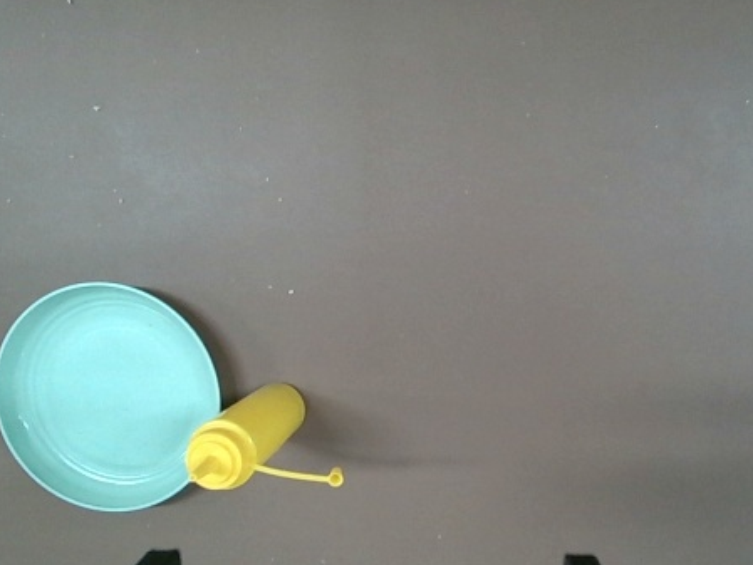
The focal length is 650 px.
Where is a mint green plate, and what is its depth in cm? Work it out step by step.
Pixel: (106, 384)
Opposite edges: (59, 497), (146, 294)
Size in the image = √((146 − 59)² + (497 − 294)²) = 221 px
Real size ≈ 19.7 cm
Depth = focal length × real size ÷ size in the image = 650 × 19.7 ÷ 221 = 57.9 cm
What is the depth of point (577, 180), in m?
0.523
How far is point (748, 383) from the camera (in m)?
0.534
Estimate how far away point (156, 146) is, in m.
0.541
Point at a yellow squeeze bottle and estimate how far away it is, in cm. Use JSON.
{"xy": [233, 446], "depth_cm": 41.0}
